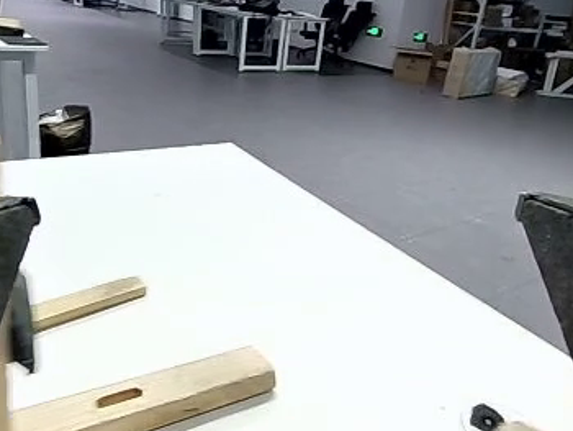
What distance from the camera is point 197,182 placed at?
2.417 feet

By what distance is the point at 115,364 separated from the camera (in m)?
0.39

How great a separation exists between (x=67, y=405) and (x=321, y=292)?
254 mm

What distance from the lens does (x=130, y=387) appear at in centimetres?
34.5

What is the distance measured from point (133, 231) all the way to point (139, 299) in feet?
0.45

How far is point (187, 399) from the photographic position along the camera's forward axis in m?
0.35

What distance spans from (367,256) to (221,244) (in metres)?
0.17

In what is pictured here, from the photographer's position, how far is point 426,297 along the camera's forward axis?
510mm

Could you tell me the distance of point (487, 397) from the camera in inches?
15.62

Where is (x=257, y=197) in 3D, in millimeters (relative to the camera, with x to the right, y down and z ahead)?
(-41, -26, 701)

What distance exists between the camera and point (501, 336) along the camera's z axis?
46.2 centimetres

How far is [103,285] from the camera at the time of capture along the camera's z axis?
47.6 centimetres

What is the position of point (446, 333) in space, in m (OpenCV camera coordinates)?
(0.142, 0.104, 0.461)

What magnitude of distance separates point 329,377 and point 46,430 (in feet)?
0.67

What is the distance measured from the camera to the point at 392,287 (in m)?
0.52

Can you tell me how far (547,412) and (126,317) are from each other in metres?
0.34

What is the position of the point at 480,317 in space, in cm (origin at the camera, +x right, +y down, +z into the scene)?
(18.2, 9.5, 48.8)

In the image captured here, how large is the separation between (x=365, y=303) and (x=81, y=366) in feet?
0.85
